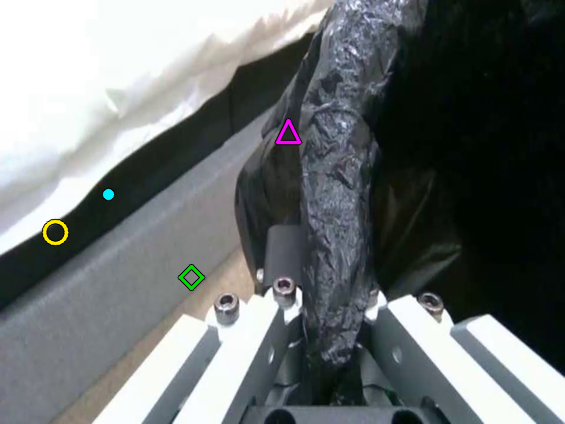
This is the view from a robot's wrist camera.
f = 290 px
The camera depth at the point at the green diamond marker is 54.5 cm.
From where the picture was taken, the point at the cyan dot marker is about 37.5 cm away.
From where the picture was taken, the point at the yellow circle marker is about 33.5 cm away.
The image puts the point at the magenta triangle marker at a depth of 14.3 cm.
